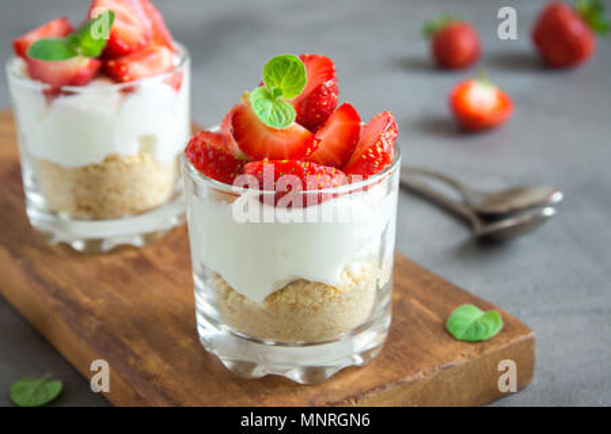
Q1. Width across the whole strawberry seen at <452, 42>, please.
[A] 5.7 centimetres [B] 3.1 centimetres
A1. B

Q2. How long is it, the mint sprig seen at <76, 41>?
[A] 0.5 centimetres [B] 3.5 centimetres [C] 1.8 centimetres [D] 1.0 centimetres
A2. B

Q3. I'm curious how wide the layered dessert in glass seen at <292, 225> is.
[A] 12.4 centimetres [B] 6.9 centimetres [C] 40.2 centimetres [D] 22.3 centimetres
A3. B

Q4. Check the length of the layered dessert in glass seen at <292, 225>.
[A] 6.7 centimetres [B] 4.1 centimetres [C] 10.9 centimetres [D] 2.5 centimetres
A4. C

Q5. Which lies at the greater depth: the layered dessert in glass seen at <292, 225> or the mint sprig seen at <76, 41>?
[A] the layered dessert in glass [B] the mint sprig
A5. B

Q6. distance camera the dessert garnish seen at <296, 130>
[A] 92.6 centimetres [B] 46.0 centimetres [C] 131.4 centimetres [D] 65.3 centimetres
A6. B

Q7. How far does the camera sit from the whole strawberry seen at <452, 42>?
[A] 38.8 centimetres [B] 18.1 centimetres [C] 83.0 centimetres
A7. C

